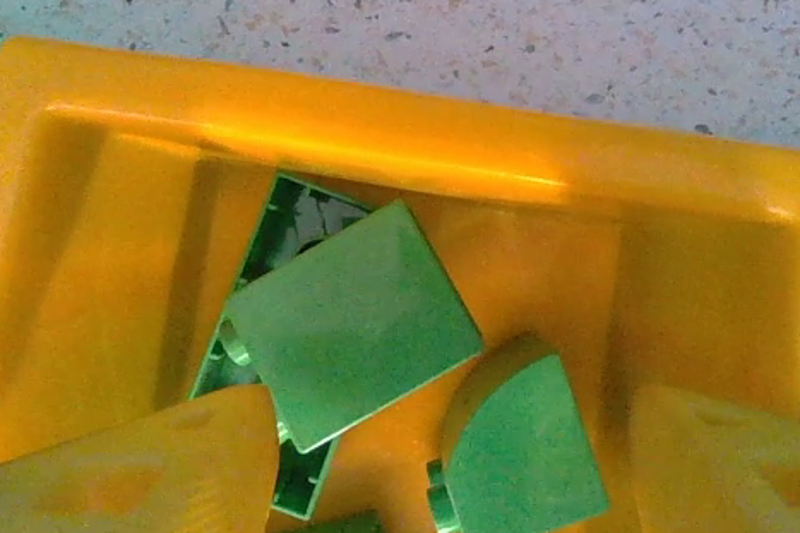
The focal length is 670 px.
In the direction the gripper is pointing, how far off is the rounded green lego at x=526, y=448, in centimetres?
2.4
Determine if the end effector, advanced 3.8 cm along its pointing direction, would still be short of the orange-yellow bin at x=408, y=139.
Nope.
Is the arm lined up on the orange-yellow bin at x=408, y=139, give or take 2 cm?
Nope.
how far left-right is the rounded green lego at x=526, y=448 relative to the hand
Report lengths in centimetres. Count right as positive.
1.5
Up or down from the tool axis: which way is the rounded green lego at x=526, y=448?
down
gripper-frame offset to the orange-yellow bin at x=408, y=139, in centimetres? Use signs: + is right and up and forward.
[-0.6, 3.6, 1.6]
